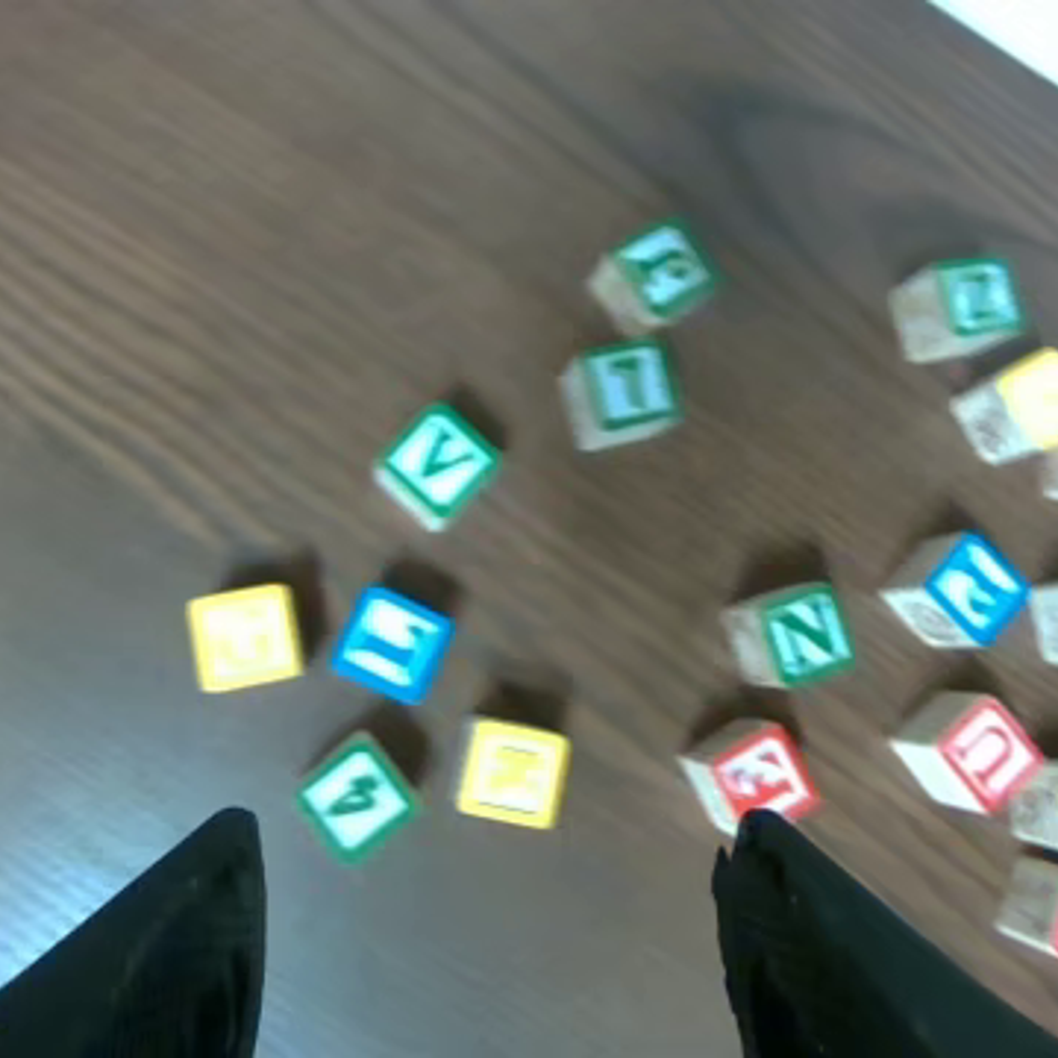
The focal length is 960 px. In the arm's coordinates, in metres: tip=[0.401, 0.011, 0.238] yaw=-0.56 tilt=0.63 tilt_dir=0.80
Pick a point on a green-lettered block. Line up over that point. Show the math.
Green-lettered block: at (357, 803)
Going straight down, the gripper lands at: (376, 732)
Offset right in the image ≈ -0.007 m
Offset up in the image ≈ -0.021 m
Image right, in the arm's axes = (cos(yaw), sin(yaw)) = (cos(-0.56), sin(-0.56)) = (0.847, -0.531)
Image up, in the arm's axes = (-sin(yaw), cos(yaw)) = (0.531, 0.847)
Move = offset right * image right + offset up * image up = -0.007 * (0.847, -0.531) + (-0.021) * (0.531, 0.847) = (-0.017, -0.014) m
New position = tip + move = (0.401, 0.011) + (-0.017, -0.014) = (0.384, -0.003) m
Distance to move = sqrt((-0.017)^2 + (-0.014)^2) = 0.022 m
Lined up already (within 0.02 m)? 0.022 >= 0.02, so no
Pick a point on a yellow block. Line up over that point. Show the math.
Yellow block: at (248, 645)
Going straight down, the gripper lands at: (376, 732)
Offset right in the image ≈ -0.043 m
Offset up in the image ≈ 0.029 m
Image right, in the arm's axes = (cos(yaw), sin(yaw)) = (cos(-0.56), sin(-0.56)) = (0.847, -0.531)
Image up, in the arm's axes = (-sin(yaw), cos(yaw)) = (0.531, 0.847)
Move = offset right * image right + offset up * image up = -0.043 * (0.847, -0.531) + 0.029 * (0.531, 0.847) = (-0.021, 0.047) m
New position = tip + move = (0.401, 0.011) + (-0.021, 0.047) = (0.380, 0.058) m
Distance to move = sqrt((-0.021)^2 + 0.047^2) = 0.051 m
Lined up already (within 0.02 m)? 0.051 >= 0.02, so no
